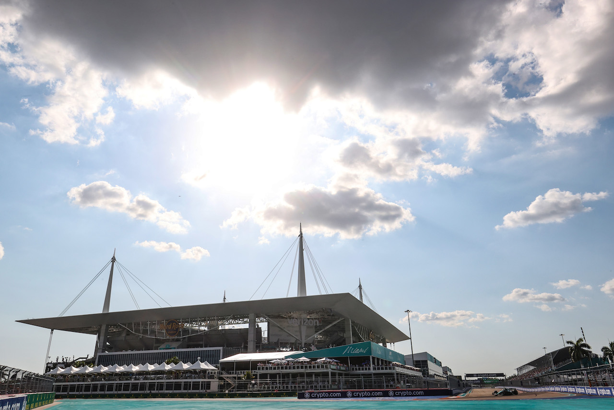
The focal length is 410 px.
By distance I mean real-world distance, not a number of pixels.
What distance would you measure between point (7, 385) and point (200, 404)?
2076 cm

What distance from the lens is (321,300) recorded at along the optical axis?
7925 centimetres

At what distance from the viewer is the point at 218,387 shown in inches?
2559

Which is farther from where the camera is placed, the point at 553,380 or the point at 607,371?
the point at 553,380

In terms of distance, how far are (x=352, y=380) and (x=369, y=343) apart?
20.1 feet

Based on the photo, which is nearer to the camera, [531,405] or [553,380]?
[531,405]

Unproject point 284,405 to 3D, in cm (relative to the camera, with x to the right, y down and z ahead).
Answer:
(-196, 1767, 3588)

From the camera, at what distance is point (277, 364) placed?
60.9m

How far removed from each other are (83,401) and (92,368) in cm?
1676

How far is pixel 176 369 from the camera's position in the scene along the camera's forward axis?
63.2 meters

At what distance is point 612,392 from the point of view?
35906 mm

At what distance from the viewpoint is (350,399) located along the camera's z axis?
4325 centimetres

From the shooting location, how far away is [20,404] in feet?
78.9

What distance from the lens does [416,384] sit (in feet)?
194

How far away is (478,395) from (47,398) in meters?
50.8

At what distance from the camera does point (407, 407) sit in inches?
1225

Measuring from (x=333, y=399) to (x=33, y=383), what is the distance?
27.7 m

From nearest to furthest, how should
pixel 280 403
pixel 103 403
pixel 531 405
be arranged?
pixel 531 405 < pixel 280 403 < pixel 103 403

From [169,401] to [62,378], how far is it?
113 ft

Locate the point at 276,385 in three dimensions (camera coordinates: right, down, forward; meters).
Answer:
(-4.44, 25.89, 58.44)

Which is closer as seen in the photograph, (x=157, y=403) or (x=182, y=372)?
(x=157, y=403)

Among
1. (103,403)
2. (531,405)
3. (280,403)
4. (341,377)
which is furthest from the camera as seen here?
(341,377)

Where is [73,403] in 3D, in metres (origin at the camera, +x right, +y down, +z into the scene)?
(-27.14, 23.07, 47.41)
